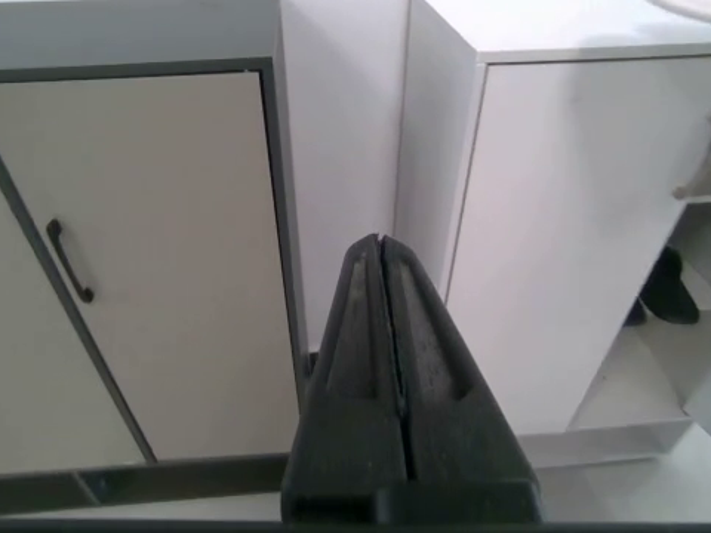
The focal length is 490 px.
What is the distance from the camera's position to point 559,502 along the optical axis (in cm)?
61.0

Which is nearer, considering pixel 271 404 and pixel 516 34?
pixel 516 34

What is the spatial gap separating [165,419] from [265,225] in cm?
26.4

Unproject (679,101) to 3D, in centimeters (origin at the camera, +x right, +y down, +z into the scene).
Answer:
(20.1, -10.3, 30.4)

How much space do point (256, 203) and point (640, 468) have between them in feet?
2.061

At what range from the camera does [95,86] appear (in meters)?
0.269

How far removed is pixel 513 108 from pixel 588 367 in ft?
0.999

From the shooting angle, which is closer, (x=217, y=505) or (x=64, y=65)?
(x=64, y=65)

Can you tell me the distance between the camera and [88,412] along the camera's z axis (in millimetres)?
455

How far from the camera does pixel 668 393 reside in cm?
60.6

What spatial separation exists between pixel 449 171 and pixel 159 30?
216 mm

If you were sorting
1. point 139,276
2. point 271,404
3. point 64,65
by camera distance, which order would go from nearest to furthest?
1. point 64,65
2. point 139,276
3. point 271,404

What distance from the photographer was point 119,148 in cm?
29.2

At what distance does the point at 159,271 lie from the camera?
1.162 feet

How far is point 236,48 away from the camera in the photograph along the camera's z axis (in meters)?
0.282

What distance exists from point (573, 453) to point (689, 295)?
252 millimetres

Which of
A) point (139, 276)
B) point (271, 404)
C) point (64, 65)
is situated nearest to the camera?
point (64, 65)

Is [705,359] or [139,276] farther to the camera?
[705,359]

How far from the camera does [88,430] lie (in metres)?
0.473

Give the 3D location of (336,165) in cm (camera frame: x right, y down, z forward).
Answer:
(-2.0, -10.8, 51.7)

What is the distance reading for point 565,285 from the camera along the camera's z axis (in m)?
0.403

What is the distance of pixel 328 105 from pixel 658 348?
0.525 m

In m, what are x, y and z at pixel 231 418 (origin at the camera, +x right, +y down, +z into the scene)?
(-0.127, 0.156, 0.488)
